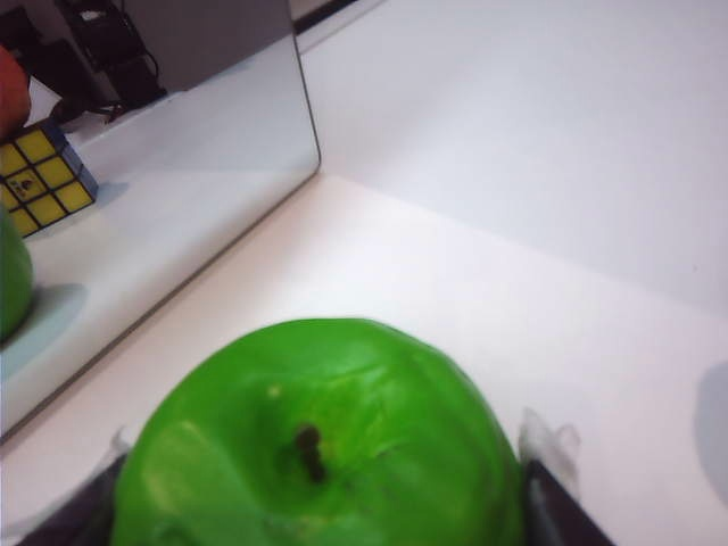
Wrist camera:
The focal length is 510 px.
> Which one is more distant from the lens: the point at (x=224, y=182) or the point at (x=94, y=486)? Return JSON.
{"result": "point at (x=224, y=182)"}
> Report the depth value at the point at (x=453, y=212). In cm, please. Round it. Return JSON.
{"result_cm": 23}
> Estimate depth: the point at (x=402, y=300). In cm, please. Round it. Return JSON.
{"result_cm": 19}
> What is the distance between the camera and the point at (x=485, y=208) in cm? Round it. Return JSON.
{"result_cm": 23}
